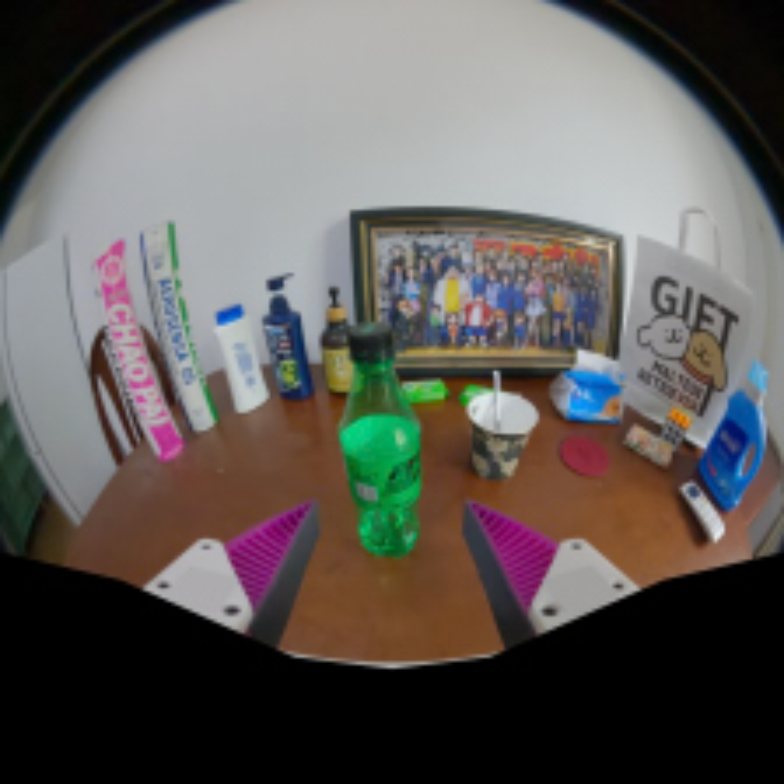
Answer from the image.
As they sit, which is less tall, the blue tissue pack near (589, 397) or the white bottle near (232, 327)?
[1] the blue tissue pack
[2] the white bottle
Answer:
1
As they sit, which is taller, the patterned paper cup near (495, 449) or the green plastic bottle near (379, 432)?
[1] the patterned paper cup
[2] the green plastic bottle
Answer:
2
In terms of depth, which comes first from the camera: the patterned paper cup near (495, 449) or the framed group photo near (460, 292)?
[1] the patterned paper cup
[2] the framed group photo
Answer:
1
